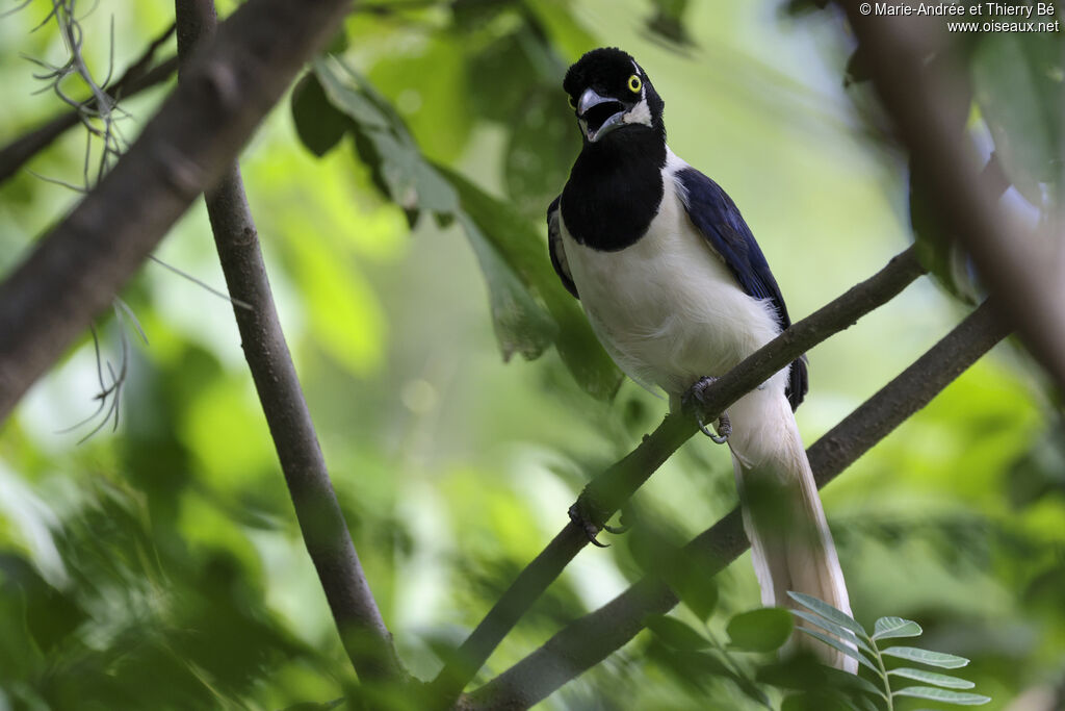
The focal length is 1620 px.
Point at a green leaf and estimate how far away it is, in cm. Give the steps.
Location: (541, 283)
Opposite edges: (443, 167), (614, 392)
Size in pixels = sqrt((614 - 443)**2 + (392 - 167)**2) = 283 px
Actual size ~ 12.8 cm
Distance = focal length * actual size / size in pixels = 1620 * 12.8 / 283 = 73.3 cm
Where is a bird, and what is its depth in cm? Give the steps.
Location: (689, 311)
Opposite edges: (573, 64), (854, 669)
Size in pixels = sqrt((854 - 573)**2 + (669 - 64)**2) = 667 px
Actual size ~ 30.2 cm
Distance = focal length * actual size / size in pixels = 1620 * 30.2 / 667 = 73.3 cm
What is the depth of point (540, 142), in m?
0.833
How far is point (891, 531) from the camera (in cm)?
47.2
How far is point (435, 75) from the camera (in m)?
0.864
